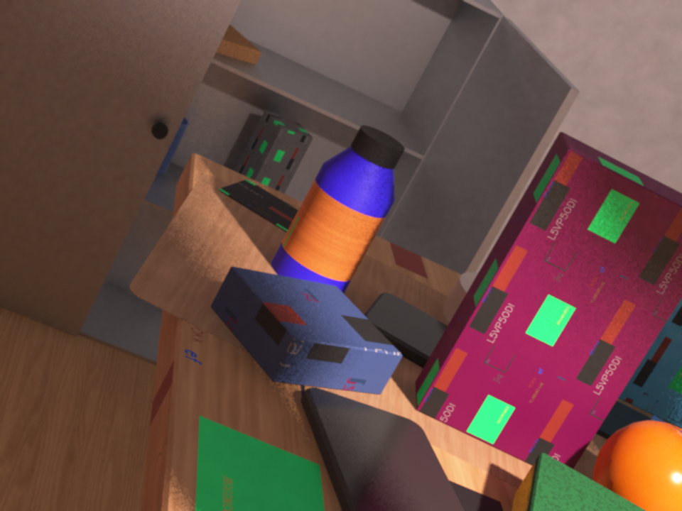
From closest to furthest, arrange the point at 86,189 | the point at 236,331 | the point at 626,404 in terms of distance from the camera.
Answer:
the point at 236,331, the point at 626,404, the point at 86,189

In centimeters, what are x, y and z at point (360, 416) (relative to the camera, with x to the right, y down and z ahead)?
(1.0, 8.2, 73.9)

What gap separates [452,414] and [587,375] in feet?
0.251

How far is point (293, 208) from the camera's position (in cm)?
101.7

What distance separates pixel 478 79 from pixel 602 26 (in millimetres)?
1286

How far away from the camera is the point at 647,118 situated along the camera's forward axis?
3.702 meters

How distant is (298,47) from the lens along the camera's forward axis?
266.7 cm

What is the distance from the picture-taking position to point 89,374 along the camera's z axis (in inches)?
96.58

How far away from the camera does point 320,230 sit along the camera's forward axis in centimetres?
87.0

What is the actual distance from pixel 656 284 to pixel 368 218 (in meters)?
0.182

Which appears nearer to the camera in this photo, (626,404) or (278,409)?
(278,409)

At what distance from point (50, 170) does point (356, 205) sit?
164.2 centimetres

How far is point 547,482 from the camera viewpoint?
0.723m

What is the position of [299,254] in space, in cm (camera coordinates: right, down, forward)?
(-2.5, -0.1, 87.8)

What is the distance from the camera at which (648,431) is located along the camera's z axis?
779 millimetres

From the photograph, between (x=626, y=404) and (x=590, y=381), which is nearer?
(x=590, y=381)

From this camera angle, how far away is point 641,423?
0.789 meters
